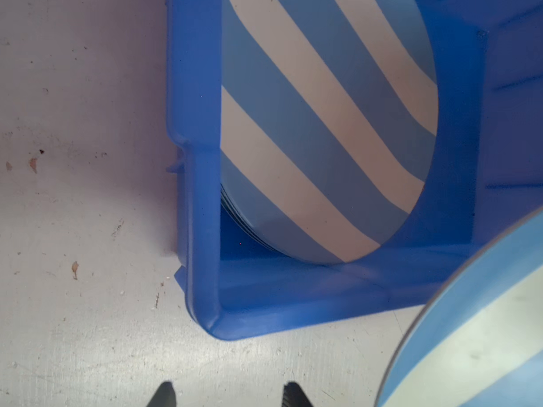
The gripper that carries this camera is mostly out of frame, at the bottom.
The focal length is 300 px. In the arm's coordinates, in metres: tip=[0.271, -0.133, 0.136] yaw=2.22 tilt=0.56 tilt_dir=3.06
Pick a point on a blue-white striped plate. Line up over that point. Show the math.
Blue-white striped plate: at (329, 88)
Spot straight below the gripper: (155, 298)
Error right in the picture ≈ 0.107 m
Error up in the picture ≈ 0.132 m
Picture right, in the arm's axes = (cos(yaw), sin(yaw)) = (cos(2.22), sin(2.22)) = (-0.605, 0.797)
Picture up, in the arm's axes = (-sin(yaw), cos(yaw)) = (-0.797, -0.605)
Move = error right * picture right + error up * picture up = 0.107 * (-0.605, 0.797) + 0.132 * (-0.797, -0.605) = (-0.170, 0.005) m
Goal = tip + move = (0.271, -0.133) + (-0.170, 0.005) = (0.101, -0.128) m
Length of the move = sqrt((-0.170)^2 + 0.005^2) = 0.170 m
Lined up before the move (within 0.02 m)? 0.170 >= 0.02, so no
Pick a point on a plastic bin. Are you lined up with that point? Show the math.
Plastic bin: at (525, 29)
Spot straight below the gripper: (155, 298)
Error right in the picture ≈ 0.347 m
Error up in the picture ≈ 0.221 m
Picture right, in the arm's axes = (cos(yaw), sin(yaw)) = (cos(2.22), sin(2.22)) = (-0.605, 0.797)
Picture up, in the arm's axes = (-sin(yaw), cos(yaw)) = (-0.797, -0.605)
Move = error right * picture right + error up * picture up = 0.347 * (-0.605, 0.797) + 0.221 * (-0.797, -0.605) = (-0.386, 0.143) m
Goal = tip + move = (0.271, -0.133) + (-0.386, 0.143) = (-0.115, 0.010) m
Length of the move = sqrt((-0.386)^2 + 0.143^2) = 0.412 m
Lined up (within 0.02 m)? 0.412 >= 0.02, so no
